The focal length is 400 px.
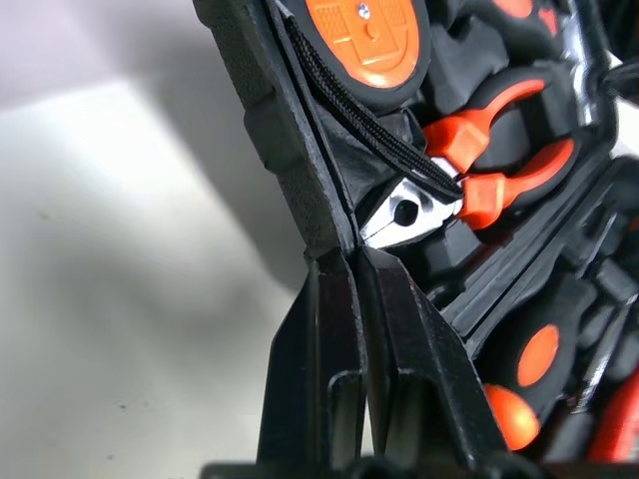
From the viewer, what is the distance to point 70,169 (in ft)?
0.389

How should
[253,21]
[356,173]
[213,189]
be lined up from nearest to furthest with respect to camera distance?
[253,21] → [356,173] → [213,189]

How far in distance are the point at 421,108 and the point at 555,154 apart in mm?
62

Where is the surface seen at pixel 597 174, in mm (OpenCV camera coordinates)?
(118, -29, 166)

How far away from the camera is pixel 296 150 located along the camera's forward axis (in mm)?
93

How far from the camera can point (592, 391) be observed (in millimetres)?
138

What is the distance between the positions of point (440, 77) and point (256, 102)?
70mm

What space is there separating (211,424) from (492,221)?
0.349 ft

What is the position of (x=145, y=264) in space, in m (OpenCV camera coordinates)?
(-0.050, 0.007, 0.114)

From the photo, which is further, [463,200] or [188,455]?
[463,200]

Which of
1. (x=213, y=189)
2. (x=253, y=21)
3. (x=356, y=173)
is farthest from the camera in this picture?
(x=213, y=189)

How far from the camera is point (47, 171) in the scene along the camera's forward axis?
11.5 cm

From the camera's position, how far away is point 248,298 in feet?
0.396

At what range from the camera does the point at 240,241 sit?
130mm

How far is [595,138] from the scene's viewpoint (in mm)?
174

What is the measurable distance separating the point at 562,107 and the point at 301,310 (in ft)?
0.497

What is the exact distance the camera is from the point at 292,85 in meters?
0.090

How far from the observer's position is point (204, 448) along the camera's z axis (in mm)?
97

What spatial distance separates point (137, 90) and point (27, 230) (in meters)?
0.066

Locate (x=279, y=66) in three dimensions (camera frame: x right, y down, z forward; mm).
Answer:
(-9, -39, 88)

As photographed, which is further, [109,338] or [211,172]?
[211,172]

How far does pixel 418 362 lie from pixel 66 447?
8.1 cm

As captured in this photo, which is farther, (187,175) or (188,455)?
(187,175)
